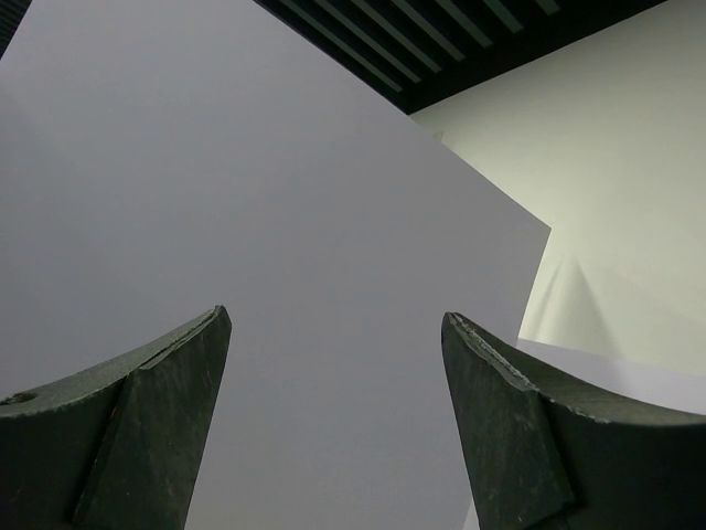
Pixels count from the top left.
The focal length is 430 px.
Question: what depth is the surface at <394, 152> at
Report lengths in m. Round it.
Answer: 0.96

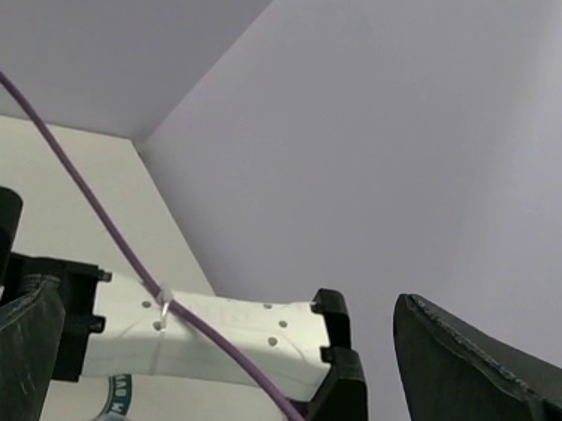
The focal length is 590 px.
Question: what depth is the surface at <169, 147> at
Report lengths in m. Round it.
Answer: 1.19

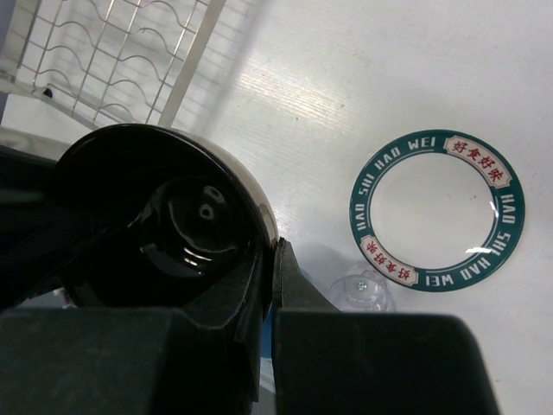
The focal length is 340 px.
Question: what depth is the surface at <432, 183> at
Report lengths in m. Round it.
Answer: 0.43

